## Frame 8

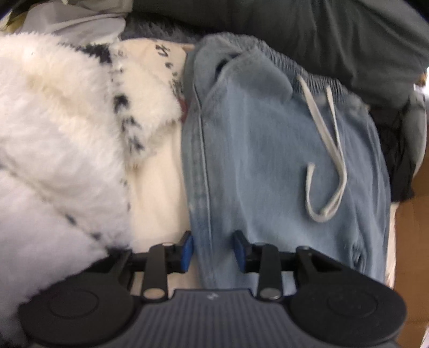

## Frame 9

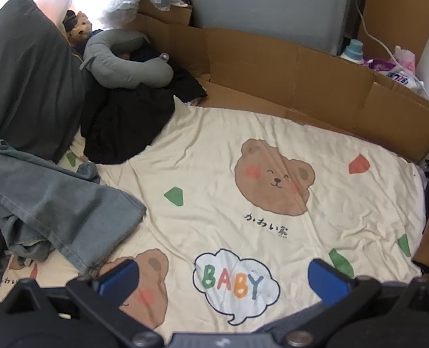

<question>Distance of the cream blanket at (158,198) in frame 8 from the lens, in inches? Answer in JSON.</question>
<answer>{"result_in": 7.0}</answer>
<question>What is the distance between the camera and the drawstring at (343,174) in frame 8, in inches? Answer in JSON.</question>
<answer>{"result_in": 10.0}</answer>
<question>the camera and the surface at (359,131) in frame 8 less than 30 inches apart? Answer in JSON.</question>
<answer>{"result": true}</answer>
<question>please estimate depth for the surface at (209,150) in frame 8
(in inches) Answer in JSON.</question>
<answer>{"result_in": 6.8}</answer>
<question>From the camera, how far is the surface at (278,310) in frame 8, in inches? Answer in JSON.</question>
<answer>{"result_in": 2.1}</answer>
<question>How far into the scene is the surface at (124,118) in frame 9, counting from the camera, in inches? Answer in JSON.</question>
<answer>{"result_in": 26.2}</answer>
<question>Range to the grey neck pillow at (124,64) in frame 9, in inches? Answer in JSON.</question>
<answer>{"result_in": 25.5}</answer>
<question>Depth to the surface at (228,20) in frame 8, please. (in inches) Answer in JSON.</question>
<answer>{"result_in": 9.5}</answer>
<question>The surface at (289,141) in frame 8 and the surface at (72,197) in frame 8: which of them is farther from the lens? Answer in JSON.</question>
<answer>{"result": "surface at (289,141) in frame 8"}</answer>
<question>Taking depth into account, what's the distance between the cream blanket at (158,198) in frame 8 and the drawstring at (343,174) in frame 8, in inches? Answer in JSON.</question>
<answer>{"result_in": 10.3}</answer>
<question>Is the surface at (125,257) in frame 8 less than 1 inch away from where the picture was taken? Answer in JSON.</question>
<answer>{"result": false}</answer>
